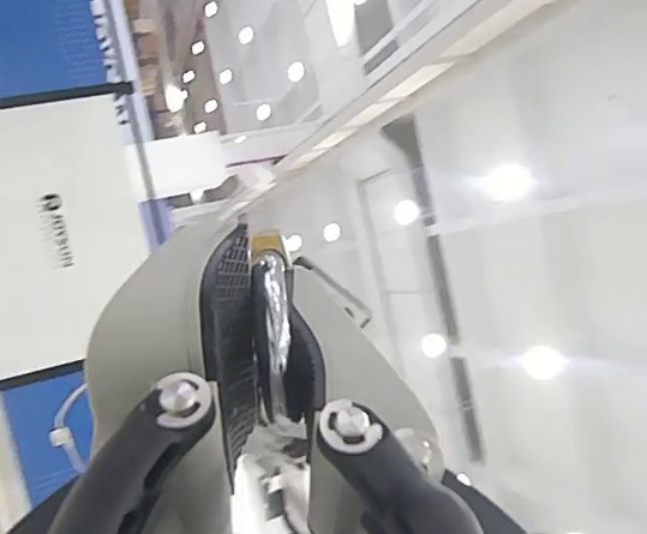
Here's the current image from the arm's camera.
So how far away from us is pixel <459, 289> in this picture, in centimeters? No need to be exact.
888 cm
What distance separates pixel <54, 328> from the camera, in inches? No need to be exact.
116 in
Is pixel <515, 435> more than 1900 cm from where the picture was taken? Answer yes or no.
no
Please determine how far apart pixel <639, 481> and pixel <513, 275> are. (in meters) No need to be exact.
2.93 m
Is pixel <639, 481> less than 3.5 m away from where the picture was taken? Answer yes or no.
no
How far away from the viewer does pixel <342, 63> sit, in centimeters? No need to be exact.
876 cm
